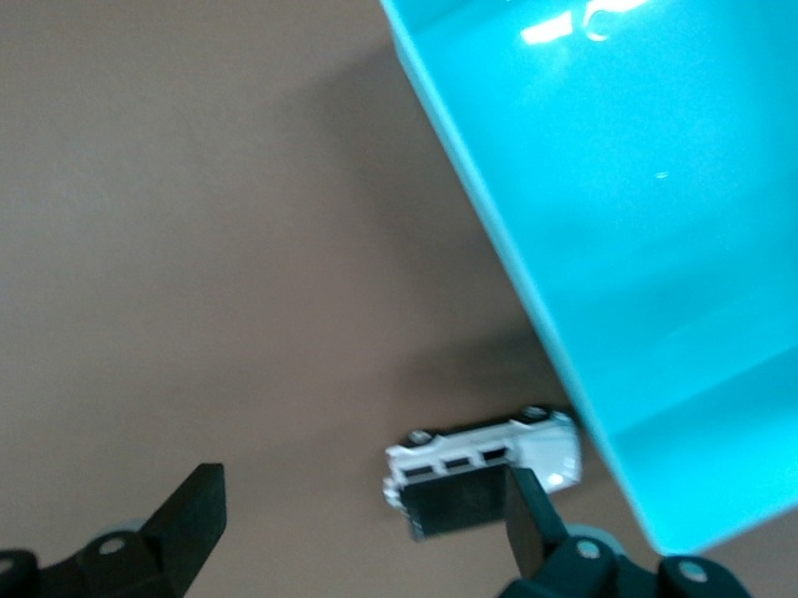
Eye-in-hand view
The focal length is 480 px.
Measure the gap from the fingertips to the turquoise bin at <619, 133>. Give it in inches.

Approx. 10.0in.

